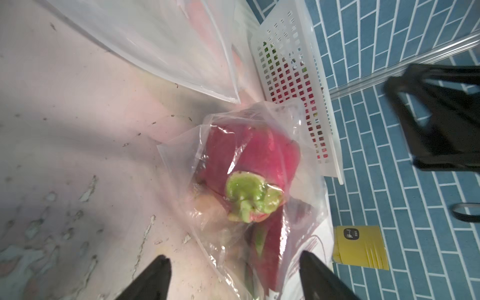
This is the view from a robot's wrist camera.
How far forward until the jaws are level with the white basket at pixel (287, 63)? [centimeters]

27.9

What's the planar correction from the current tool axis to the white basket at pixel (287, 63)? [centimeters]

9.5 to the right / 9.8 up

